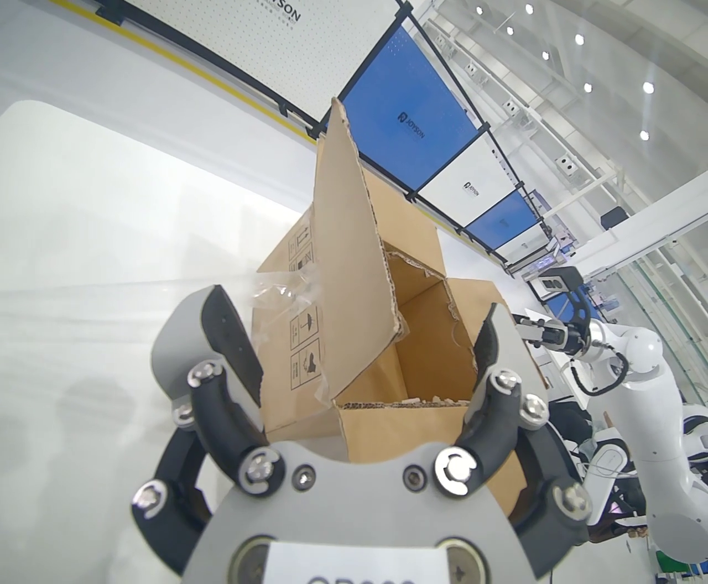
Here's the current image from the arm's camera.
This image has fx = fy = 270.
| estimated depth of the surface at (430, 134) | 2.64 metres |
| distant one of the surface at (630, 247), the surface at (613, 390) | The surface at (630, 247) |
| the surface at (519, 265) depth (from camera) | 5.54 metres |
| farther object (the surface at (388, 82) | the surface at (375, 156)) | The surface at (375, 156) |
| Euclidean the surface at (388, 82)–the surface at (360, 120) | 0.38 metres |
